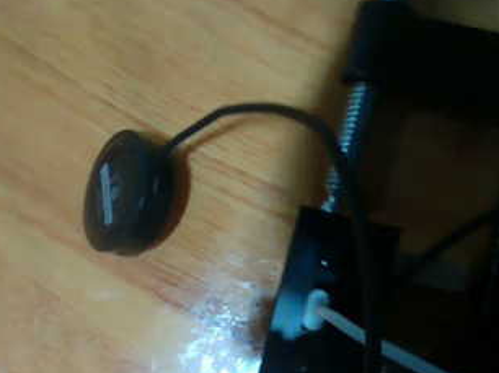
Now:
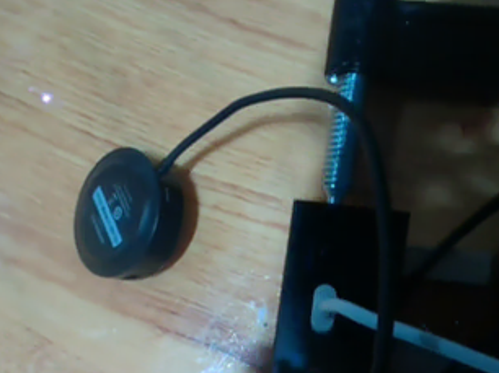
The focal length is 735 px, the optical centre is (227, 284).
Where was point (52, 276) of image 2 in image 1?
[64, 237]
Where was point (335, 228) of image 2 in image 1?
[331, 236]
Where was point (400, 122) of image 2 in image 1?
[403, 131]
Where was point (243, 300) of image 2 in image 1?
[239, 280]
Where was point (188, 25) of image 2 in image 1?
[215, 12]
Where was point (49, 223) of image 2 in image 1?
[65, 188]
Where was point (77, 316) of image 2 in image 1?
[84, 277]
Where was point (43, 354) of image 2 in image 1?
[49, 309]
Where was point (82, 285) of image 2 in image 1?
[91, 249]
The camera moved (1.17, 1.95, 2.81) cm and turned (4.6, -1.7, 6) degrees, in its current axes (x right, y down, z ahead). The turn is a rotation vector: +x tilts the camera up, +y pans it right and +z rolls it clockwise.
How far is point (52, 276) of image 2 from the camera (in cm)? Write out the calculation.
In image 1: (64, 237)
Lens distortion: small
With the camera's turn undone = (64, 237) rotated by (-4.6, 1.7, -6) degrees = (86, 312)
Shift in y = 312 - 276 = 36 px
Pixels from centre = 312 - 284 = 28 px
Depth = (focal length * move down - pixels from centre * move ahead) / shift = (735 * 1.95 - 28 * 2.81) / 36 = (1433.25 - 78.68) / 36 = 1354.57 / 36 = 37.6 cm
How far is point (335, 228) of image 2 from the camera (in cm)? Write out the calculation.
In image 1: (331, 236)
Lens distortion: small
With the camera's turn undone = (331, 236) rotated by (-4.6, 1.7, -6) degrees = (350, 283)
Shift in y = 283 - 228 = 55 px
Pixels from centre = 283 - 284 = -1 px
Depth = (focal length * move down - pixels from centre * move ahead) / shift = (735 * 1.95 - (-1) * 2.81) / 55 = (1433.25 - (-2.81)) / 55 = 1436.06 / 55 = 26.1 cm
